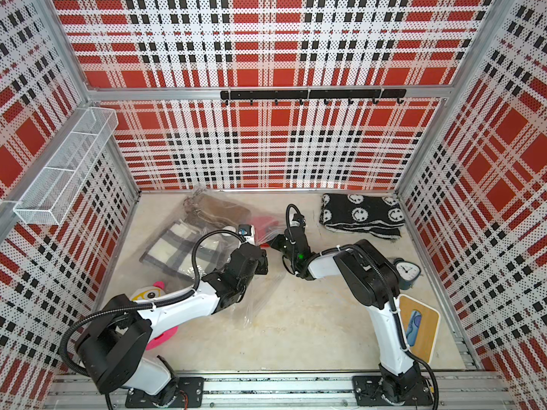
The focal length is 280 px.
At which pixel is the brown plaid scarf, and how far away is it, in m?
(200, 207), 1.098 m
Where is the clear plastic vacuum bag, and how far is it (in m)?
(209, 227), 1.054 m
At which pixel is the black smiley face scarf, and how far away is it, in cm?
(383, 216), 107.7 cm
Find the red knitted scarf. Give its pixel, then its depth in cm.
(260, 224), 90.4 cm
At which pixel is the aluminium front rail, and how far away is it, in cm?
(456, 391), 76.4 cm
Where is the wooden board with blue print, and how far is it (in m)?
(419, 322), 0.818 m
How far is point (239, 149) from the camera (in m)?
1.121
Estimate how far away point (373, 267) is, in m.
0.620
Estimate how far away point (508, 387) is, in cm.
75.1
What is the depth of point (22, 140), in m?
0.675
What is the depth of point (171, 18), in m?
0.764
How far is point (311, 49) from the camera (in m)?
0.830
